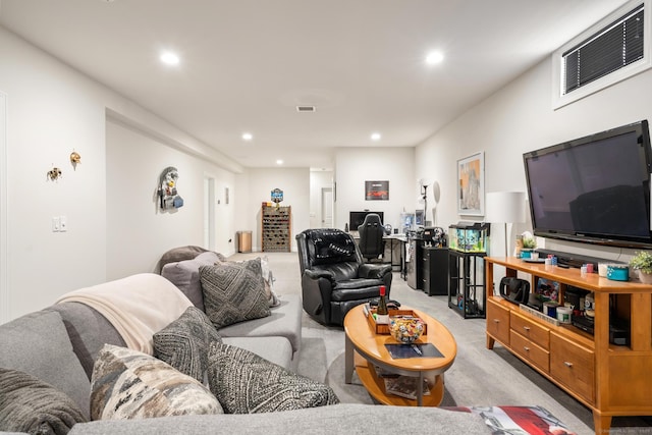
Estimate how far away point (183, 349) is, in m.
1.203
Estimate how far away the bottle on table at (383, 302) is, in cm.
213.3
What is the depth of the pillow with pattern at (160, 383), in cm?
77.1
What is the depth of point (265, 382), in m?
0.786
